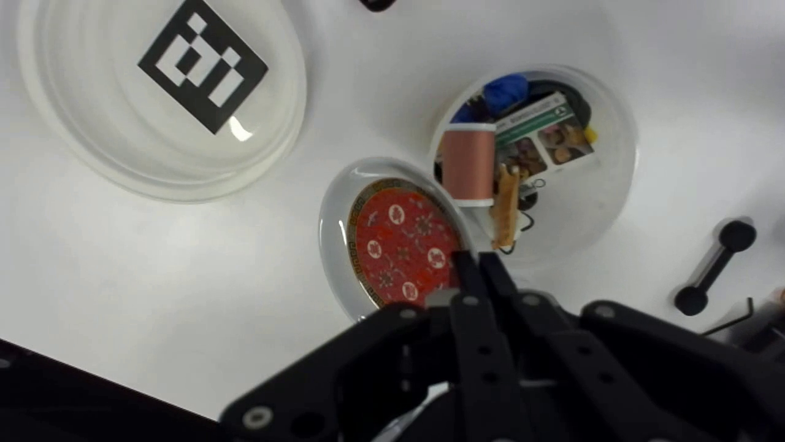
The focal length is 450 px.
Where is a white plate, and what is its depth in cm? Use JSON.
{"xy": [126, 141], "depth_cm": 27.1}
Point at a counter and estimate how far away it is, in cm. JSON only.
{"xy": [246, 276], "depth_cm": 32.5}
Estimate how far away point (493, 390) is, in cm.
8.4
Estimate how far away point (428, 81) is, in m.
0.286
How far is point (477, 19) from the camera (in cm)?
27.5
